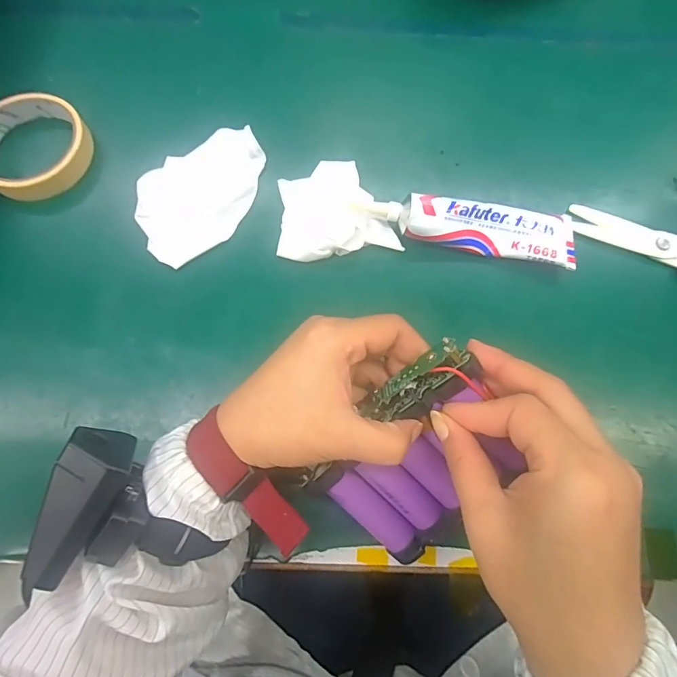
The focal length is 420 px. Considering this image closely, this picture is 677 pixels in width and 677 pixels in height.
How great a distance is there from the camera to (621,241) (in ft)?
1.110

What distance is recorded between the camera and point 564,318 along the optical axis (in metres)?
0.324

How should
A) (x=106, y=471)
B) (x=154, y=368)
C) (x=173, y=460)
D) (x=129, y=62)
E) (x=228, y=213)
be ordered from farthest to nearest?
(x=129, y=62)
(x=228, y=213)
(x=154, y=368)
(x=173, y=460)
(x=106, y=471)

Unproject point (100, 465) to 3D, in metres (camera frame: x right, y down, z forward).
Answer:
(-0.106, 0.056, 0.189)

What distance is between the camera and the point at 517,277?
0.335 meters

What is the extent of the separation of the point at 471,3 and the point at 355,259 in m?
0.301

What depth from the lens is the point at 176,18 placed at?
0.397 meters

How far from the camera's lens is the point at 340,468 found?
0.781 feet

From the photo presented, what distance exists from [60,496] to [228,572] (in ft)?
0.331

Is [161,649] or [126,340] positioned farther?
[126,340]

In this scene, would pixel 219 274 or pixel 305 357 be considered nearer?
pixel 305 357

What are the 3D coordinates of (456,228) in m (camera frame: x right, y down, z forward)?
(0.089, -0.083, 0.320)

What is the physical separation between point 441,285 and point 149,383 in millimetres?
229

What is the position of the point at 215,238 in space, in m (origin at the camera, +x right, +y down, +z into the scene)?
(-0.097, -0.078, 0.332)

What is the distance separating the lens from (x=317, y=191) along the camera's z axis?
13.25 inches

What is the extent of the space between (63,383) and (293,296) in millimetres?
172

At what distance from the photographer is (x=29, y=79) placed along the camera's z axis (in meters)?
0.361

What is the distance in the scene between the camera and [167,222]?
0.329 meters

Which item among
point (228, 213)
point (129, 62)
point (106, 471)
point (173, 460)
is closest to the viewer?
point (106, 471)

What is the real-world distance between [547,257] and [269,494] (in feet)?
0.854

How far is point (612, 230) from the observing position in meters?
0.339

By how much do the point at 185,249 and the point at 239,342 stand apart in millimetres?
86
